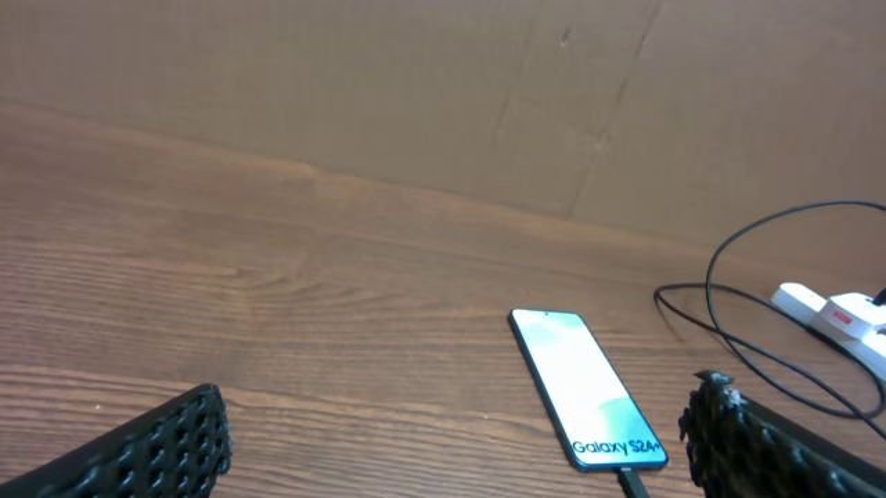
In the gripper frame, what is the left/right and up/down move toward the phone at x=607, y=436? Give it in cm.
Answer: right: 11.5 centimeters, then down: 18.3 centimeters
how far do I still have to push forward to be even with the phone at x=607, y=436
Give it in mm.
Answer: about 154 millimeters
